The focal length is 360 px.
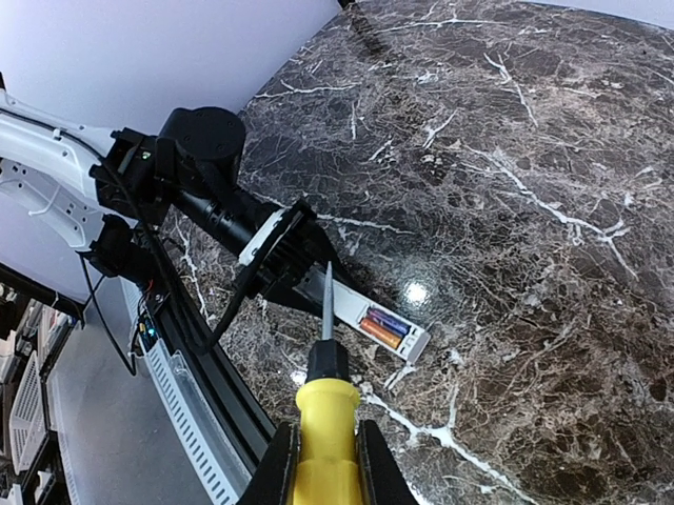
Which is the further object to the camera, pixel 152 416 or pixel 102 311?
pixel 102 311

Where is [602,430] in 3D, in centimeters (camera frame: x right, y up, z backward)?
(20.4, -13.1, -19.0)

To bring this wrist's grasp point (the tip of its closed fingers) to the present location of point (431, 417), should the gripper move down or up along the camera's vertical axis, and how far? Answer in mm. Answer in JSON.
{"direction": "down", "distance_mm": 83}

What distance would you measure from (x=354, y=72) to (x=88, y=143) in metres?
0.440

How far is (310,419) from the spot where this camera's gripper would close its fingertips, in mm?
10

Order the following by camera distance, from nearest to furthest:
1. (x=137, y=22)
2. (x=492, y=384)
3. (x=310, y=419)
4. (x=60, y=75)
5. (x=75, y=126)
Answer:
(x=310, y=419) < (x=492, y=384) < (x=75, y=126) < (x=60, y=75) < (x=137, y=22)

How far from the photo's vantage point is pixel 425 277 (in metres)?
0.331

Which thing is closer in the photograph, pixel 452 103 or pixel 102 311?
pixel 452 103

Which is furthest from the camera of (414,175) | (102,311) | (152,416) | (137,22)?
(102,311)

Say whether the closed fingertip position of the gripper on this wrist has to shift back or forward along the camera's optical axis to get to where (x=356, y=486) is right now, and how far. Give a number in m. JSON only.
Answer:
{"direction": "back", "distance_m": 0.028}

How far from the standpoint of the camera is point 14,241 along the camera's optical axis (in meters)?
0.572

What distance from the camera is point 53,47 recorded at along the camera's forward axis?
1.513ft

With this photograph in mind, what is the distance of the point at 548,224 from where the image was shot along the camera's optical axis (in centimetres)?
28.5

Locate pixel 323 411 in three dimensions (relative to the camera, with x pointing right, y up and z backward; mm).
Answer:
(-1, -42, -91)

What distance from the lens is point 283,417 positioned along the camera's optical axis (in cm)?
33.8

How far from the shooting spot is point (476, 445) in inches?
9.36

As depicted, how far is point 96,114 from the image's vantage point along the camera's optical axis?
0.575m

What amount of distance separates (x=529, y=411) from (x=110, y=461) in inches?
23.21

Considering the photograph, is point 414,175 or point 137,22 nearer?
point 414,175

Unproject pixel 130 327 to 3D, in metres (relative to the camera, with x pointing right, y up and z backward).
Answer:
(-0.349, -0.131, -0.567)

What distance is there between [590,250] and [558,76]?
24.0 cm

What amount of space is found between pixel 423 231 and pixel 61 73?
0.693 metres

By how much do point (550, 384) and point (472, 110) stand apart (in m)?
0.318

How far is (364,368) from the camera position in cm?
32.1

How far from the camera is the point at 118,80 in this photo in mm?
573

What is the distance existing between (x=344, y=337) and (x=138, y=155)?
269 millimetres

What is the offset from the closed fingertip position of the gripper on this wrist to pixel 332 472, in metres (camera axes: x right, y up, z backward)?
(0.001, 0.004, 0.025)
